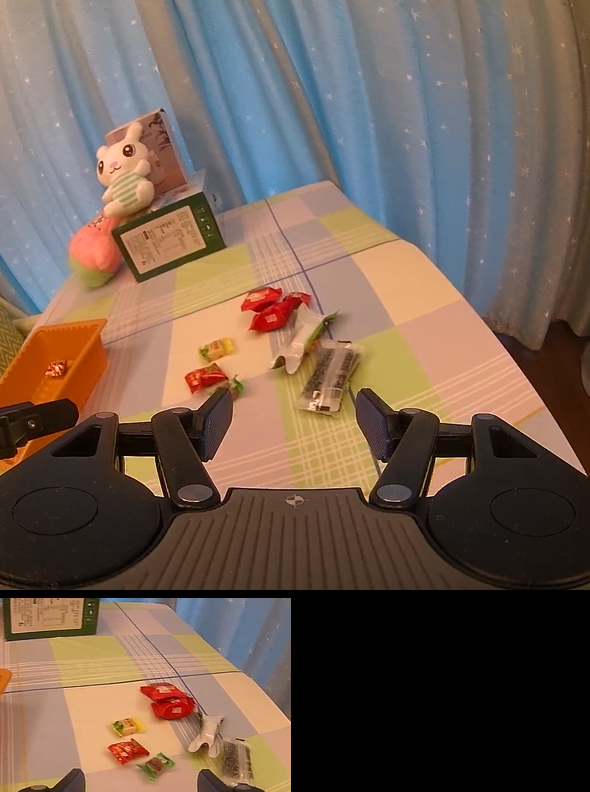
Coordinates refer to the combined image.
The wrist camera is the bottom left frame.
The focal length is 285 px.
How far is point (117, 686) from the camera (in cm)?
48.5
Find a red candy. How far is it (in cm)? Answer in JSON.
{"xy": [127, 750], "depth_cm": 35.9}
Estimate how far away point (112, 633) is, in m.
0.640
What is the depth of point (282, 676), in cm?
116.6
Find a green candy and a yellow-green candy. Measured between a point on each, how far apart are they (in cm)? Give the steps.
Green candy: at (156, 765), depth ≈ 35.4 cm
Yellow-green candy: at (127, 726), depth ≈ 40.1 cm
Difference across the image ≈ 6.0 cm
Depth difference = 40.1 - 35.4 = 4.7 cm
Straight-line distance = √(difference across the image² + depth difference²) = √(6.0² + 4.7²) = 7.6 cm
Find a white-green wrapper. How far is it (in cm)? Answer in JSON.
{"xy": [207, 733], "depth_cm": 40.4}
